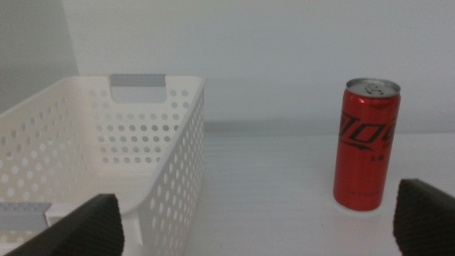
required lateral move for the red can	right
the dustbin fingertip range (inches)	15
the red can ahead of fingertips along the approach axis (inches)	9
